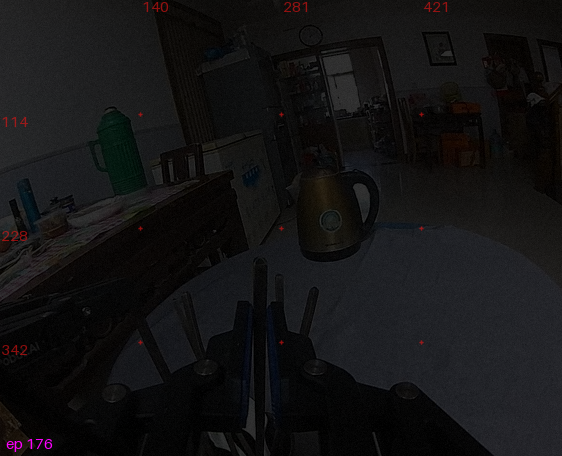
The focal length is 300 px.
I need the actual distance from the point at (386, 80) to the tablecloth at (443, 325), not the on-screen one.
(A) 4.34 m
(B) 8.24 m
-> A
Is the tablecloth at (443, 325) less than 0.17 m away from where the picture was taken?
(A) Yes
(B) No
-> B
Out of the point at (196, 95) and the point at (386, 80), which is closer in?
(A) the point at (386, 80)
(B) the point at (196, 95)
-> B
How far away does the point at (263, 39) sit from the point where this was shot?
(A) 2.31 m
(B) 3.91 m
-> B
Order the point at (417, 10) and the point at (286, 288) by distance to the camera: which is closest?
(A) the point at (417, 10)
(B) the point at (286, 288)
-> B
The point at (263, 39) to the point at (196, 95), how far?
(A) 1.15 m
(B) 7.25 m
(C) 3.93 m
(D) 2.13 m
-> D
